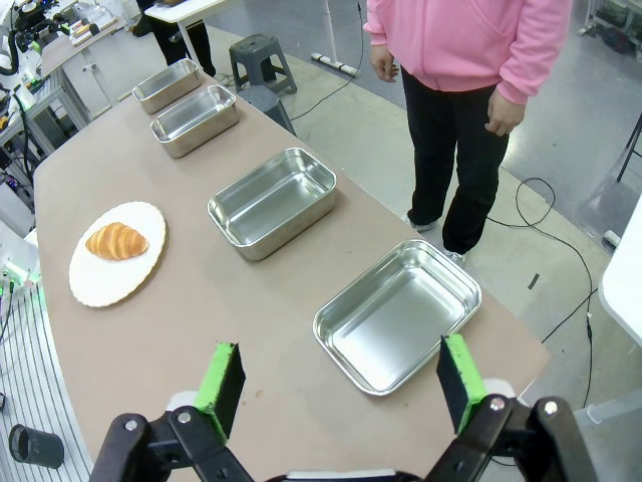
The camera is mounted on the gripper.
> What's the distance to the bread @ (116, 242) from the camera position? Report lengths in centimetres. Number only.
55.8
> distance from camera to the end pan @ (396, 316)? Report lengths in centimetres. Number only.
45.3
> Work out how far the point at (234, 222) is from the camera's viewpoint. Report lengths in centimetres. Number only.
58.1
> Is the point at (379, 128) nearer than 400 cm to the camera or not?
Yes
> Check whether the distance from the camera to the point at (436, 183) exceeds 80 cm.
Yes
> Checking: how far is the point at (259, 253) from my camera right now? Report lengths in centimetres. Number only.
51.3
